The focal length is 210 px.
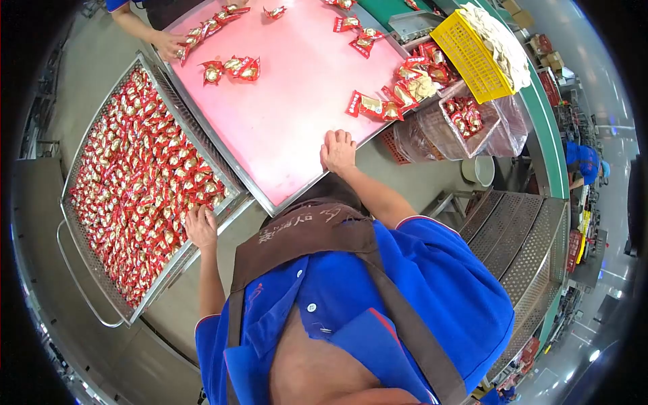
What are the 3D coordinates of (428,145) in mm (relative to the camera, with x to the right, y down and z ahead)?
(553, -335, 1022)

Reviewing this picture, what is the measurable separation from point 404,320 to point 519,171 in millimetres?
2883

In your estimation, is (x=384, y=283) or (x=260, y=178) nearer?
(x=384, y=283)

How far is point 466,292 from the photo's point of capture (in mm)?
148

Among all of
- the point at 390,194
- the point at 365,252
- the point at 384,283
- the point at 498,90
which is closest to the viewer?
the point at 384,283

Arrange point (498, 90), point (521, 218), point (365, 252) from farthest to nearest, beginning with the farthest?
point (521, 218), point (498, 90), point (365, 252)

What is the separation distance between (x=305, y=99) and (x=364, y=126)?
225 mm

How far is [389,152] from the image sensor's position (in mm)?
1465

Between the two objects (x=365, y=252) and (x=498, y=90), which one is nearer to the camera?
(x=365, y=252)

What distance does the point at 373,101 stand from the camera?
63.7 centimetres

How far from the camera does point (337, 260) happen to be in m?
0.220

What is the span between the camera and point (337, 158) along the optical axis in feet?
1.970

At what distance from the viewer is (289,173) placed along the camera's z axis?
0.656 m

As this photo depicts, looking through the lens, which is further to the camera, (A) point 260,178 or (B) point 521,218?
(B) point 521,218

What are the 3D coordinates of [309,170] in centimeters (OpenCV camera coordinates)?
(-6.1, -11.5, 66.7)

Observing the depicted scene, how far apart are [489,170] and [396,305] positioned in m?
2.101

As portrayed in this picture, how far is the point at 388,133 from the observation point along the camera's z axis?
4.315 feet

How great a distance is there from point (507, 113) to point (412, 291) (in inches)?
62.06

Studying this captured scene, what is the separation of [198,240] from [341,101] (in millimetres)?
643

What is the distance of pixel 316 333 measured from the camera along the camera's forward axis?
143mm

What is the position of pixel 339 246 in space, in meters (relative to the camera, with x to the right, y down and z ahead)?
(0.012, 0.046, 0.237)

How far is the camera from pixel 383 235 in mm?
243

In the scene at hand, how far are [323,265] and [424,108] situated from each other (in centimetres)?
94.5
